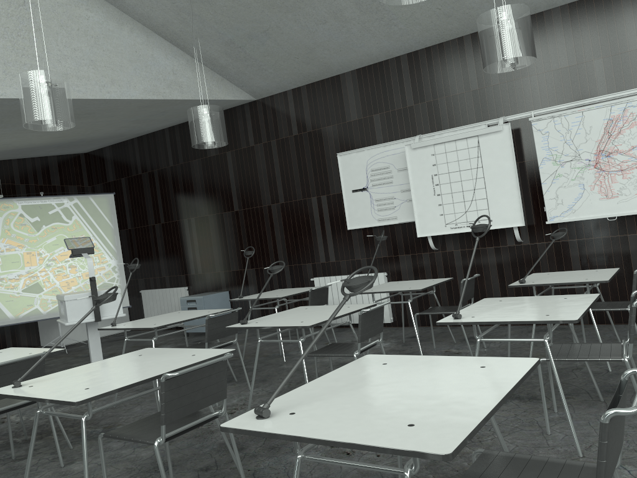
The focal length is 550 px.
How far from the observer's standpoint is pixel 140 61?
20.2 ft

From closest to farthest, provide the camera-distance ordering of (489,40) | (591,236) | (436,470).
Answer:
(436,470) → (489,40) → (591,236)

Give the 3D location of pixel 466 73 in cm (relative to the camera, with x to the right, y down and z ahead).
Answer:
(166, -185, 619)

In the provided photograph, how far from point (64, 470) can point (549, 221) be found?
4845mm

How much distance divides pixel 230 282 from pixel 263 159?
1923mm

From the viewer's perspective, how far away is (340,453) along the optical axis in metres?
3.02

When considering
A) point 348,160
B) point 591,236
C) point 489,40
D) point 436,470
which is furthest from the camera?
point 348,160

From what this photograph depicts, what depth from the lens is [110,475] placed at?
10.1 ft

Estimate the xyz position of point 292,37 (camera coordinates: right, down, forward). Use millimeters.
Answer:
(-306, -2330, 6386)

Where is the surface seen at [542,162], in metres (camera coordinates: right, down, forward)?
(2.29, -0.78, 5.66)

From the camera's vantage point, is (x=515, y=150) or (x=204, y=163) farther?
(x=204, y=163)

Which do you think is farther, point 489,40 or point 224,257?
point 224,257

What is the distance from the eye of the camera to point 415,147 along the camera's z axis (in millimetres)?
6271

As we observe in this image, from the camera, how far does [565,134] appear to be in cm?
551

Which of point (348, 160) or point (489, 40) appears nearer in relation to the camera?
point (489, 40)

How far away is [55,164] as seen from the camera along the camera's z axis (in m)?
9.46

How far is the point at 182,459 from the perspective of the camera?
319 centimetres

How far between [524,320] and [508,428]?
765 millimetres

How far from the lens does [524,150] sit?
19.3 feet

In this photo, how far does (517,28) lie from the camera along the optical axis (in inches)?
149

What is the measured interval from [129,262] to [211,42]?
4.52 meters

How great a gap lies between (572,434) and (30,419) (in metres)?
4.01

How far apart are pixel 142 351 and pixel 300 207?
4.58m
